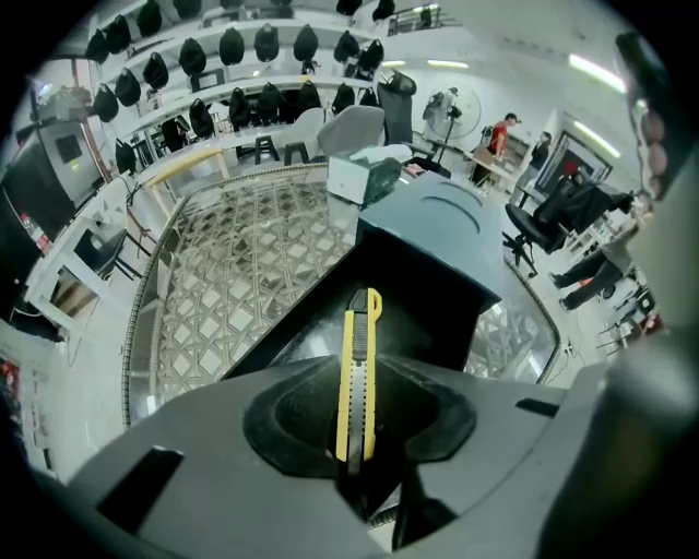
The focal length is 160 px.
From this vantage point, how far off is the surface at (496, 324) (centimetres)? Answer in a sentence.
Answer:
From where the picture was taken, the surface at (496, 324) is about 18.1 centimeters away.
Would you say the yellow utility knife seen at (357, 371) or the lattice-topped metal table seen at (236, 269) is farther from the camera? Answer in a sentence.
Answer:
Of the yellow utility knife seen at (357, 371) and the lattice-topped metal table seen at (236, 269), the one sitting further away is the lattice-topped metal table.
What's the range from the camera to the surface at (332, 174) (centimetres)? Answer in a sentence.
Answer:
As far as I can tell, the surface at (332, 174) is 26.6 centimeters from the camera.
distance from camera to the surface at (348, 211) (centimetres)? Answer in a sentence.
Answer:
The camera depth at the surface at (348, 211) is 28.8 centimeters.
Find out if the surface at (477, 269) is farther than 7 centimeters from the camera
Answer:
Yes.
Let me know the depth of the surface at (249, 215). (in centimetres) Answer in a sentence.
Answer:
In this image, the depth of the surface at (249, 215) is roughly 25.9 centimeters.
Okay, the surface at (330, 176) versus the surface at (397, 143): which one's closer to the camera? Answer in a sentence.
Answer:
Between the surface at (397, 143) and the surface at (330, 176), the nearer to the camera turns out to be the surface at (330, 176).
